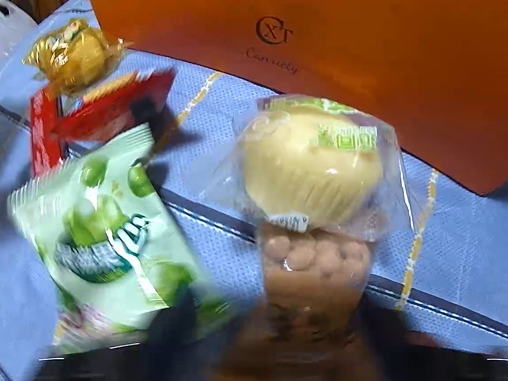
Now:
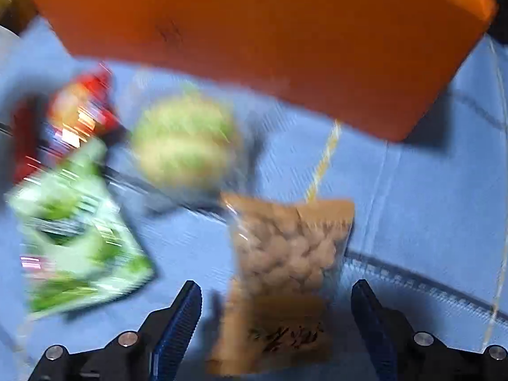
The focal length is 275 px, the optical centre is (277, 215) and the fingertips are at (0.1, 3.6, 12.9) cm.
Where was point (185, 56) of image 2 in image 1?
[284, 71]
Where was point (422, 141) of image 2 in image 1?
[497, 194]
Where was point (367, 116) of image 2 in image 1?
[464, 169]
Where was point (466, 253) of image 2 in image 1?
out of view
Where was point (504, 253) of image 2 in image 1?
out of view
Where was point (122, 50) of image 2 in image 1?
[191, 49]
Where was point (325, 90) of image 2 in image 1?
[434, 138]
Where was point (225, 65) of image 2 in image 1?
[332, 92]
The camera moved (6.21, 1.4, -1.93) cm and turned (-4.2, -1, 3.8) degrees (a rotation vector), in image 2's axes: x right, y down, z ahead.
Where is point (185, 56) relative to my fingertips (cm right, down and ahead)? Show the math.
Match in image 1: (284, 71)
Lens distortion: too large to triangulate
Depth ≈ 15.8 cm
Right of the camera ≈ -6.3 cm
Down from the camera ≈ -10.8 cm
From the fingertips = (right, down, depth) − fingertips = (-6.3, -10.8, 15.8) − (0.1, 3.6, 12.9) = (-6.4, -14.4, 2.9) cm
Between the fingers? no
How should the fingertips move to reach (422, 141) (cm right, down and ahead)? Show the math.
Match in image 1: (497, 194)
Lens distortion: too large to triangulate
Depth ≈ 17.0 cm
Right of the camera ≈ 10.3 cm
Down from the camera ≈ -5.2 cm
From the fingertips = (right, down, depth) − fingertips = (10.3, -5.2, 17.0) − (0.1, 3.6, 12.9) = (10.2, -8.8, 4.1) cm
Between the fingers? no
